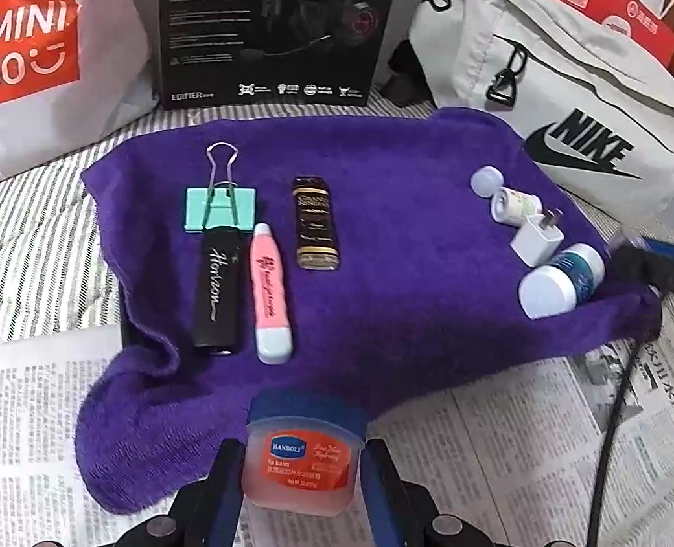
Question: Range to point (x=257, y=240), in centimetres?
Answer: 21.7 centimetres

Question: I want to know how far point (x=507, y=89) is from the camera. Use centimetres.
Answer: 32.5 centimetres

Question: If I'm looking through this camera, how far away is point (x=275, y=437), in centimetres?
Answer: 10.2 centimetres

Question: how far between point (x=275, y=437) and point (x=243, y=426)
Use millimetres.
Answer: 42 millimetres

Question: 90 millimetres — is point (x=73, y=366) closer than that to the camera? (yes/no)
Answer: no

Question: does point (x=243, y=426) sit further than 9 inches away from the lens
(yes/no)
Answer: no

